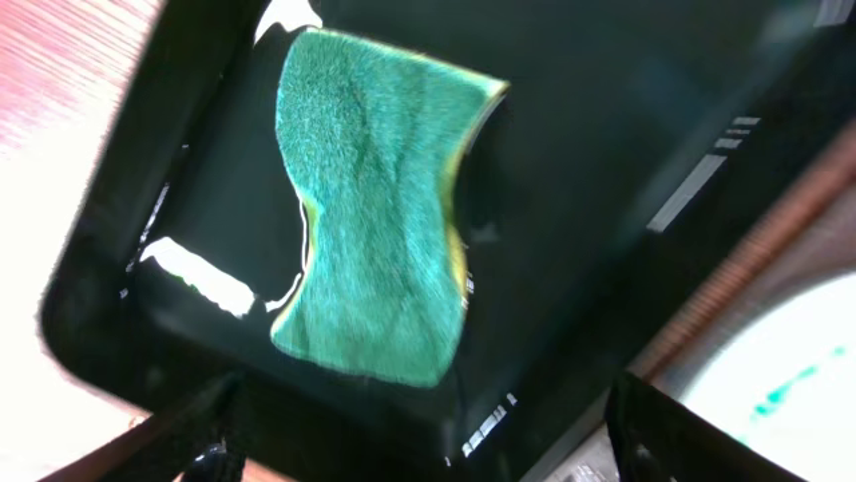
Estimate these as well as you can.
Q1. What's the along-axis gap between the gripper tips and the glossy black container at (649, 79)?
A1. 3.9 inches

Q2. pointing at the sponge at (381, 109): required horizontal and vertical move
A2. left: 0.5 inches, up: 2.0 inches

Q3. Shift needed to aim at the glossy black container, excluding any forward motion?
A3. right: 3.2 inches, up: 2.2 inches

